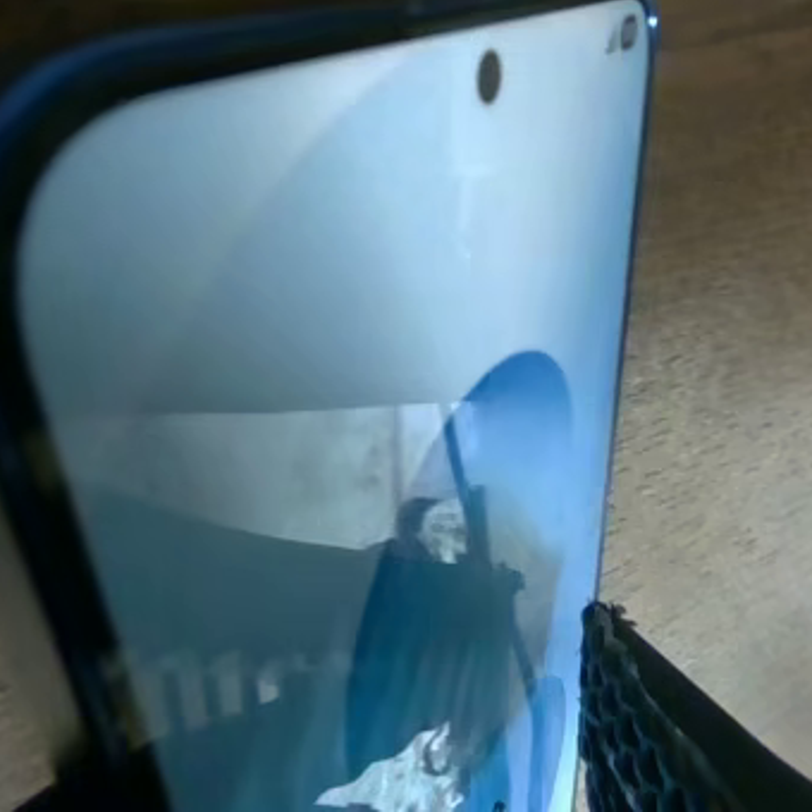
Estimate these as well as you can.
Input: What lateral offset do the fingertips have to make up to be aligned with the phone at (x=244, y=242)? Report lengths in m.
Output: Best guess: 0.014 m to the left.
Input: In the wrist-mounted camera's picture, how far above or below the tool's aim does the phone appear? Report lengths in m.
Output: The phone is 0.055 m up.
